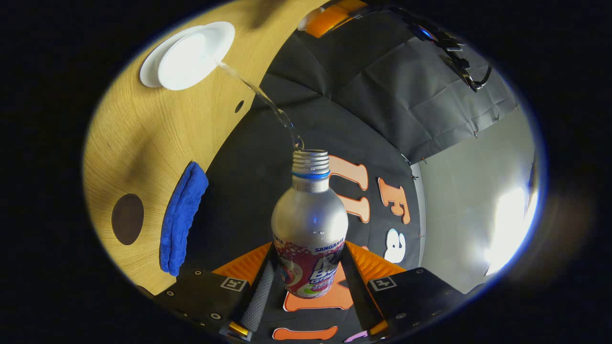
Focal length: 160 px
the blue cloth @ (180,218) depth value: 28 cm
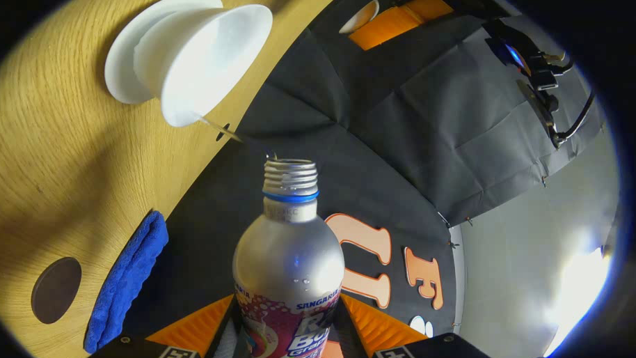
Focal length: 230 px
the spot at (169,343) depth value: 6 cm
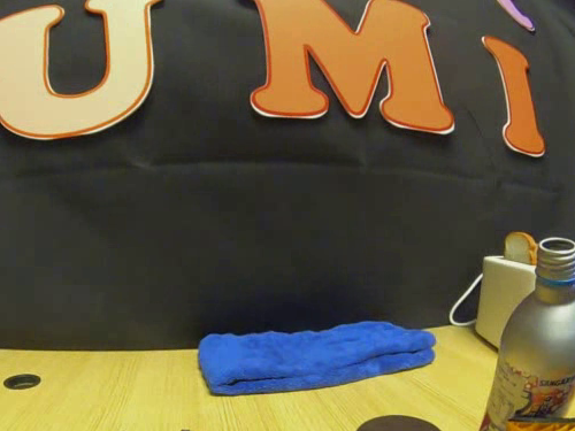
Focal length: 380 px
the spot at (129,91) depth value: 50 cm
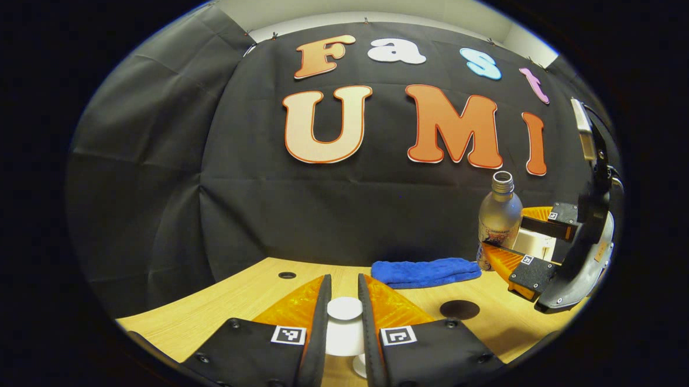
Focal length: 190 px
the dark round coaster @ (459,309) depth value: 28 cm
